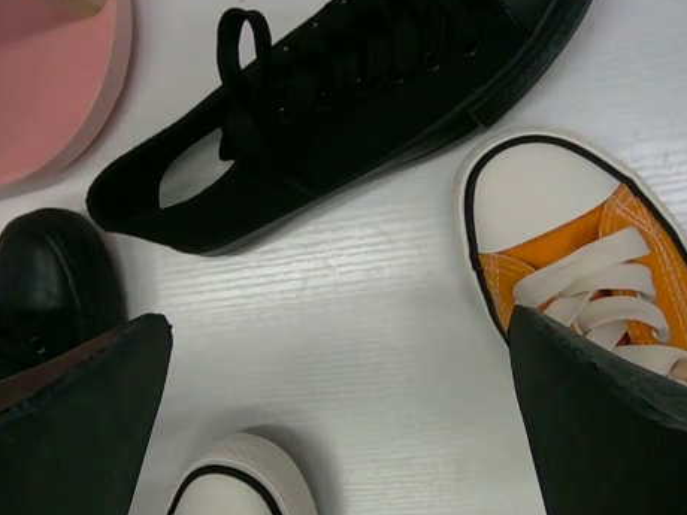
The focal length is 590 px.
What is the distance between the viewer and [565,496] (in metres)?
0.110

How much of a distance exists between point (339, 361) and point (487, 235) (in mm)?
108

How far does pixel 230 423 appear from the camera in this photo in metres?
0.325

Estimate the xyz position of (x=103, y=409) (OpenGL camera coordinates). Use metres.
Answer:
(-0.045, -0.029, -0.112)

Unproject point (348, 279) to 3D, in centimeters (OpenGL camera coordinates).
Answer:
(0.3, -1.1, -30.5)

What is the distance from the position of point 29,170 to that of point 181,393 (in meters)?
0.152

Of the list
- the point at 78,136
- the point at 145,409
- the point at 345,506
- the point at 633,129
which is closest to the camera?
the point at 145,409

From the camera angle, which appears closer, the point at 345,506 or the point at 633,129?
the point at 633,129

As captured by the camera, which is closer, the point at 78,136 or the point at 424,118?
the point at 424,118

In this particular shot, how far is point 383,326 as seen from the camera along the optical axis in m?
0.299

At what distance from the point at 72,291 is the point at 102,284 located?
17 millimetres

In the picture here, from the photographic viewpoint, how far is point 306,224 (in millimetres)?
311

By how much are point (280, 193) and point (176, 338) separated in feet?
0.391

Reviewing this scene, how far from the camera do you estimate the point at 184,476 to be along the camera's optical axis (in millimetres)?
294

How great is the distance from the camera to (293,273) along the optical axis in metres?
0.314

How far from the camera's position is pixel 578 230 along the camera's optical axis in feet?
0.750

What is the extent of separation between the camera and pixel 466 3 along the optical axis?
239mm

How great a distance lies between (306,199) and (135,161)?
0.080 metres

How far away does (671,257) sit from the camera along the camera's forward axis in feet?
0.755

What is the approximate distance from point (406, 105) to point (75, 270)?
19.0 centimetres

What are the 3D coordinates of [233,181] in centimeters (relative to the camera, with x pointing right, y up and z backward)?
(-4.8, 3.3, -25.9)

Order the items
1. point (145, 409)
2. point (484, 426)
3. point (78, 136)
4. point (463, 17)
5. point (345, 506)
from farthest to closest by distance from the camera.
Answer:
point (78, 136) → point (345, 506) → point (484, 426) → point (463, 17) → point (145, 409)

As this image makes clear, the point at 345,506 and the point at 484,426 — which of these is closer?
the point at 484,426
